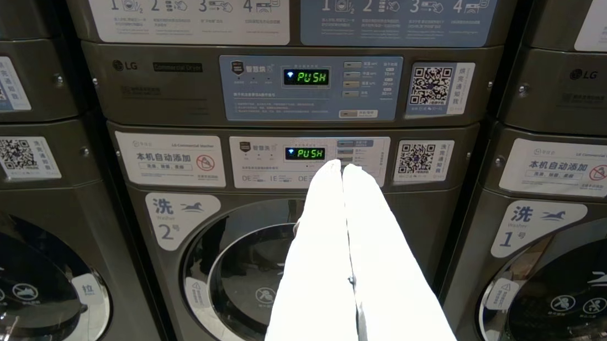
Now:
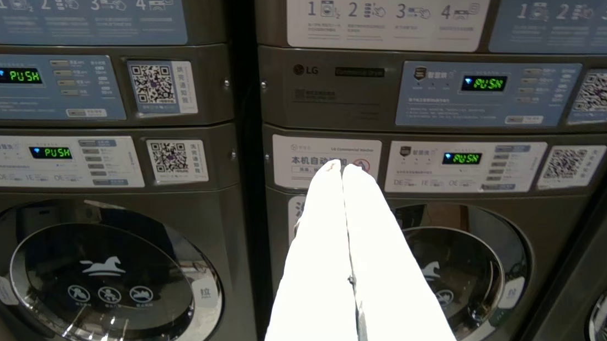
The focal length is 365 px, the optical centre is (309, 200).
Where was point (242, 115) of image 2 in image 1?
[90, 111]
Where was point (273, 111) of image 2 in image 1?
[110, 107]
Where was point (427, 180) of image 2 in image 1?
[275, 176]
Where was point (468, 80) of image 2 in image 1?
[290, 74]
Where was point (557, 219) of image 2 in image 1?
[424, 215]
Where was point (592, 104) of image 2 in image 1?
[427, 97]
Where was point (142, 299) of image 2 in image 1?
[27, 296]
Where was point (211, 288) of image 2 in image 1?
[92, 284]
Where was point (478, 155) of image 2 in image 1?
[321, 150]
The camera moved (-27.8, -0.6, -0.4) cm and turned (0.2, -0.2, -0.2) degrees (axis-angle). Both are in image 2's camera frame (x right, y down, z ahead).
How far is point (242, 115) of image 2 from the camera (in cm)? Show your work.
In image 1: (90, 111)
Lens distortion: small
Corrected for the turn = (90, 111) rotated by (-0.2, 0.2, 0.2) degrees = (92, 112)
Disparity in x = 92 - 242 = -150 px
Pixels from centre = 92 - 309 = -217 px
Depth = (focal length * move right - pixels from centre * move ahead) / disparity = (365 * (-27.8) - (-217) * (-0.4)) / (-150) = (-10147 - 86.8) / (-150) = -10233.8 / (-150) = 68.2 cm
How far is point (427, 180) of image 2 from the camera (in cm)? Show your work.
In image 1: (275, 176)
Lens distortion: small
Corrected for the turn = (275, 176) rotated by (-0.2, 0.2, 0.2) degrees = (276, 177)
Disparity in x = 276 - 427 = -151 px
Pixels from centre = 276 - 309 = -33 px
Depth = (focal length * move right - pixels from centre * move ahead) / disparity = (365 * (-27.8) - (-33) * (-0.4)) / (-151) = (-10147 - 13.2) / (-151) = -10160.2 / (-151) = 67.3 cm
